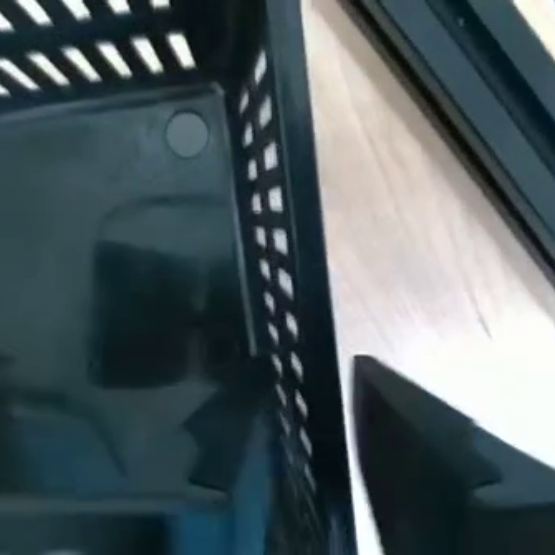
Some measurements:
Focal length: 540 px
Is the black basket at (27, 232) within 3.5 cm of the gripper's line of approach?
No.
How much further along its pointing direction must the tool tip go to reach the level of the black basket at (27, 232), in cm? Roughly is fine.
About 6 cm along the axis.
